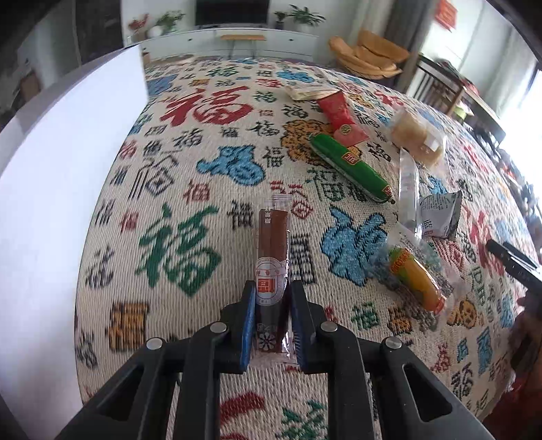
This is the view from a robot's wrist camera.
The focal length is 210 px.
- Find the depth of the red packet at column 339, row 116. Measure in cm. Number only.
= 20.8
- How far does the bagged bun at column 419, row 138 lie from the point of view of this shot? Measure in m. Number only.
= 0.198
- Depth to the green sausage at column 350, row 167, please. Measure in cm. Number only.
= 17.2
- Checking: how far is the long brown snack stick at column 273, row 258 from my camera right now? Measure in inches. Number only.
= 4.4
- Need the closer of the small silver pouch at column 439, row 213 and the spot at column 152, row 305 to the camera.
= spot at column 152, row 305
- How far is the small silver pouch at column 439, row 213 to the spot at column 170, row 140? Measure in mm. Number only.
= 269
